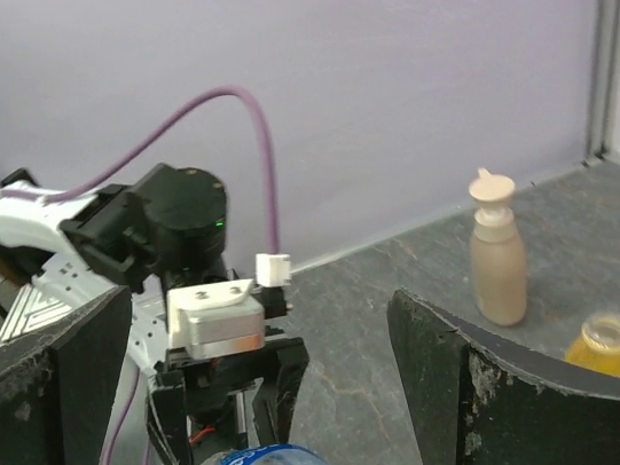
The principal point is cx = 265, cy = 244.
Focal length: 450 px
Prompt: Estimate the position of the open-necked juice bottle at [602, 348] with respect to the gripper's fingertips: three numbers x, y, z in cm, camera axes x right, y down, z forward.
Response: (25.8, 6.2, 18.8)

